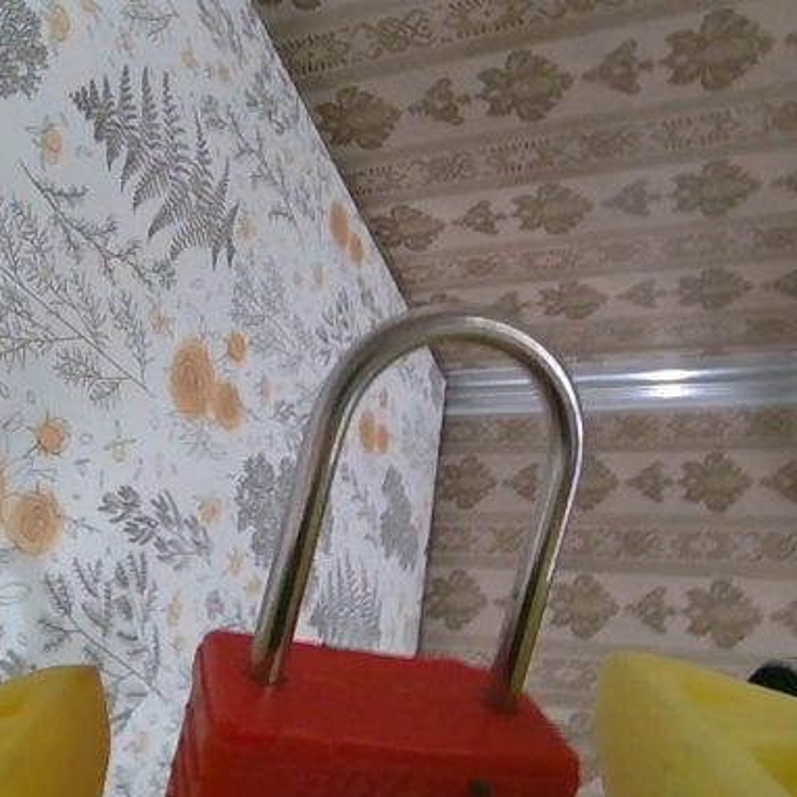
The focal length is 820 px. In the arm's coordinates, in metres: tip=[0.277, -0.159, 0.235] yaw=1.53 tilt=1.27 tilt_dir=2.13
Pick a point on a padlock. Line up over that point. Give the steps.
Padlock: pixel (351, 777)
Spot straight below the gripper: (352, 699)
Offset right in the image ≈ -0.018 m
Offset up in the image ≈ -0.003 m
Image right, in the arm's axes = (cos(yaw), sin(yaw)) = (cos(1.53), sin(1.53)) = (0.041, 0.999)
Image up, in the arm's axes = (-sin(yaw), cos(yaw)) = (-0.999, 0.041)
Move = offset right × image right + offset up × image up = -0.018 × (0.041, 0.999) + (-0.003) × (-0.999, 0.041) = (0.002, -0.018) m
Target = tip + move = (0.277, -0.159) + (0.002, -0.018) = (0.279, -0.177) m
Length of the move = √(0.002² + (-0.018)²) = 0.018 m
Lined up before the move (within 0.02 m)? 0.018 < 0.02, so yes
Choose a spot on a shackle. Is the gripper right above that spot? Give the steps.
Shackle: pixel (428, 326)
Spot straight below the gripper: (352, 699)
Offset right in the image ≈ -0.001 m
Offset up in the image ≈ 0.043 m
Image right, in the arm's axes = (cos(yaw), sin(yaw)) = (cos(1.53), sin(1.53)) = (0.041, 0.999)
Image up, in the arm's axes = (-sin(yaw), cos(yaw)) = (-0.999, 0.041)
Move = offset right × image right + offset up × image up = -0.001 × (0.041, 0.999) + 0.043 × (-0.999, 0.041) = (-0.043, 0.001) m
Target = tip + move = (0.277, -0.159) + (-0.043, 0.001) = (0.234, -0.158) m
Length of the move = √((-0.043)² + 0.001²) = 0.043 m
Lined up (within 0.02 m)? 0.043 ≥ 0.02, so no
